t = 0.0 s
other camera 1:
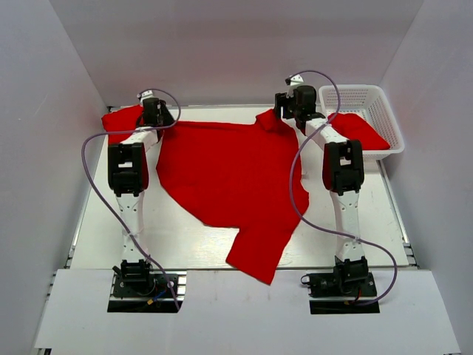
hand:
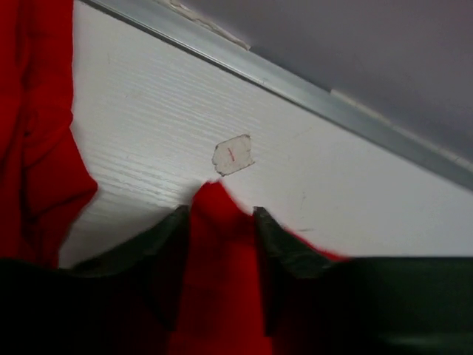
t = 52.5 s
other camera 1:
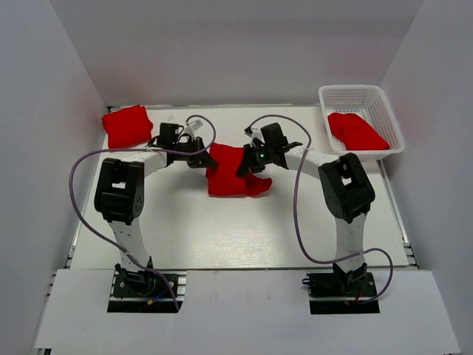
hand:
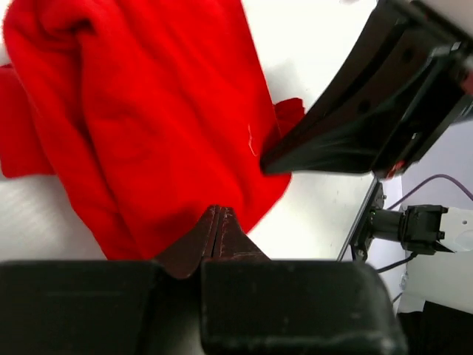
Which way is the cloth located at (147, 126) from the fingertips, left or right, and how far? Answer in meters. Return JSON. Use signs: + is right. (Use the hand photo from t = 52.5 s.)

{"right_m": -0.038}

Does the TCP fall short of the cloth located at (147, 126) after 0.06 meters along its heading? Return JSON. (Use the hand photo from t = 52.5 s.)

{"estimate": false}

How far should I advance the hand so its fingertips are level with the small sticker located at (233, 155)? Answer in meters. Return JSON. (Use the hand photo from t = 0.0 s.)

{"estimate_m": 0.048}

